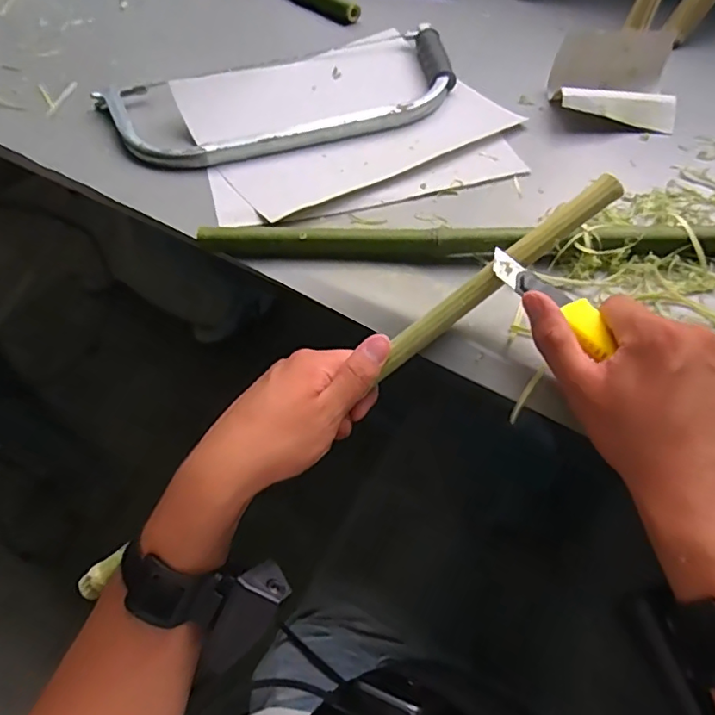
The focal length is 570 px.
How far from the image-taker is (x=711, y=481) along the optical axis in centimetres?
28.3

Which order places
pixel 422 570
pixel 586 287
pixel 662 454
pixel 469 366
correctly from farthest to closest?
pixel 422 570 > pixel 586 287 > pixel 469 366 > pixel 662 454

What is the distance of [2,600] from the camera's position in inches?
43.92

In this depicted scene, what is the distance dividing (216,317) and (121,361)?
22.8 centimetres

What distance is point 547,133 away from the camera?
536 millimetres

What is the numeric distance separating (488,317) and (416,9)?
0.515 m

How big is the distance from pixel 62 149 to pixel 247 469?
42.4 cm

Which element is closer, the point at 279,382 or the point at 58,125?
the point at 279,382

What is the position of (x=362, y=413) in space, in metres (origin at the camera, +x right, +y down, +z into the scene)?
(0.003, 0.039, 0.393)

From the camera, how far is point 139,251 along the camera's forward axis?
108.3 cm

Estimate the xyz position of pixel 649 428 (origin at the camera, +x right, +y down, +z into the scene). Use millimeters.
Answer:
(154, 37, 298)

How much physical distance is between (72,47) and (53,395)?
636 millimetres

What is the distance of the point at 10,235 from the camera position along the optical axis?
84.1cm

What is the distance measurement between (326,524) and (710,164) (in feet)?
1.725

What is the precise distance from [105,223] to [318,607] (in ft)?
2.544

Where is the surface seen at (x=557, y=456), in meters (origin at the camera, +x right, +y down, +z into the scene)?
(0.195, 0.097, 0.551)

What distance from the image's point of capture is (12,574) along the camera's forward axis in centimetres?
111.4

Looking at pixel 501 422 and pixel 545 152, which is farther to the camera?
pixel 501 422

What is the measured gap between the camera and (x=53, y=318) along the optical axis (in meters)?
1.005

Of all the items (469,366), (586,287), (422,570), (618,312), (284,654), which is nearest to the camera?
(618,312)

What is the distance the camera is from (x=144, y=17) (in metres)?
0.720

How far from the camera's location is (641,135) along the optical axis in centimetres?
53.9

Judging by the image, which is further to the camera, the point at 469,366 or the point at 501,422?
the point at 501,422
